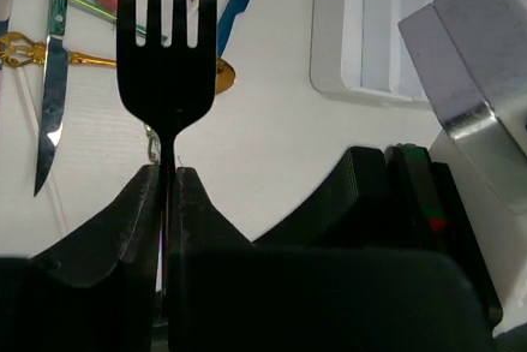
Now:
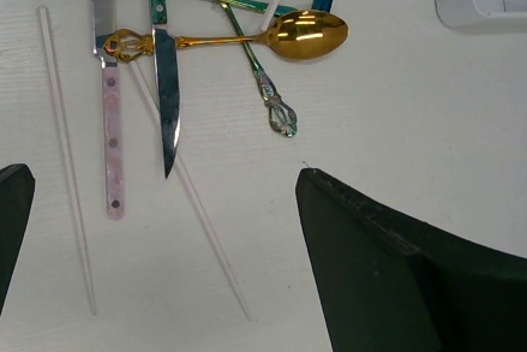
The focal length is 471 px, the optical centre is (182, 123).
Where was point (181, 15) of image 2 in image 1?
[80, 30]
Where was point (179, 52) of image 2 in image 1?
[71, 67]
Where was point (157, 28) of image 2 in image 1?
[53, 38]
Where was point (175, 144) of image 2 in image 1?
[50, 162]
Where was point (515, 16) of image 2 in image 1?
[369, 93]
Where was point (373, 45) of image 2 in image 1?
[254, 95]
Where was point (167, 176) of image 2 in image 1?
[36, 193]
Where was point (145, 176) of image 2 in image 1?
[12, 190]
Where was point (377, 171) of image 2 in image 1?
[238, 213]
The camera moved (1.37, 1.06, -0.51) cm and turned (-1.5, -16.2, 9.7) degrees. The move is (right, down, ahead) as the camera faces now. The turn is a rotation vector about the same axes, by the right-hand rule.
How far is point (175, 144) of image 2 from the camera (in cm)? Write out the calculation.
Match in image 1: (50, 162)
Lens distortion: small
With the camera's turn undone = (50, 162) rotated by (1.5, 16.2, -9.7) degrees = (193, 158)
Disparity in x = 193 - 175 = 18 px
Pixels from centre = 193 - 182 = 11 px
Depth = (focal length * move right - pixels from centre * move ahead) / disparity = (471 * 1.37 - 11 * (-0.51)) / 18 = (645.27 - (-5.61)) / 18 = 650.88 / 18 = 36.2 cm
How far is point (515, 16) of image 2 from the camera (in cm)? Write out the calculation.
Match in image 1: (369, 93)
Lens distortion: too large to triangulate
Estimated depth ≈ 44.5 cm
